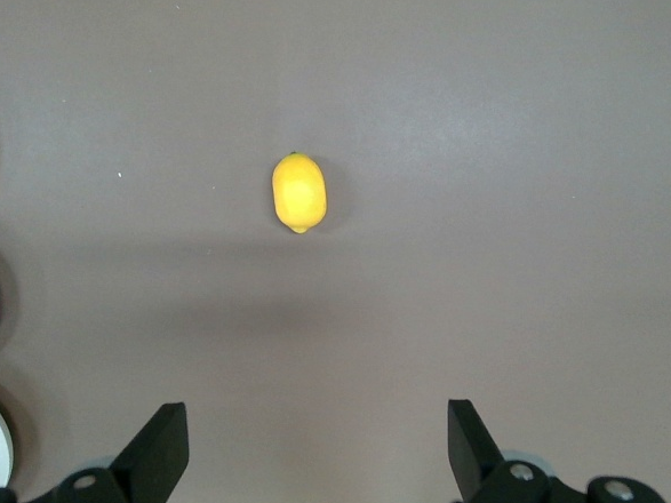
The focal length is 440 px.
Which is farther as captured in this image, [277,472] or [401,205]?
[277,472]

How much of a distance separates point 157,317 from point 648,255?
632 millimetres

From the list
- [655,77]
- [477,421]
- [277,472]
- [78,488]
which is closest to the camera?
[78,488]

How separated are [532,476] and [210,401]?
562mm

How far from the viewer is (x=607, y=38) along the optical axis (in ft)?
1.64

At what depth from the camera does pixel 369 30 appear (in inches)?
20.17

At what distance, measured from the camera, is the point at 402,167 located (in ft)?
1.76

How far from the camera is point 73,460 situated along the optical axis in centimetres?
62.2

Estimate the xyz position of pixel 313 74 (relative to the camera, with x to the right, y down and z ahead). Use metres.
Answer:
(-0.026, -0.210, 0.523)

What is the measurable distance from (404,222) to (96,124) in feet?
1.30

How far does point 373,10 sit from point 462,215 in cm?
26.4

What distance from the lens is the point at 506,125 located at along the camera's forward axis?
1.714 ft

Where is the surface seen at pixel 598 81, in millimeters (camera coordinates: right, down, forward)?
(311, -201, 509)

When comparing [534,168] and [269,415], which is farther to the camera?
[269,415]

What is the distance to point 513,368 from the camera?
572mm

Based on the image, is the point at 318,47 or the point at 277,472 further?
the point at 277,472

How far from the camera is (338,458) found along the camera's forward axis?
60.5 centimetres

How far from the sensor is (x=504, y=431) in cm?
58.7

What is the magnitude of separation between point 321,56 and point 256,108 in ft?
0.32

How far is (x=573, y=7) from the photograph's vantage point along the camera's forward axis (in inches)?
19.58

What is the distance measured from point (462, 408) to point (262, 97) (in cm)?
47.4

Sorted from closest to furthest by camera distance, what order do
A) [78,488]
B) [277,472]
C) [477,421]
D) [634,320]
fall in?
[78,488]
[477,421]
[634,320]
[277,472]

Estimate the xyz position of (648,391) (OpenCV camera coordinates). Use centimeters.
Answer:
(41.3, 18.5, 56.8)
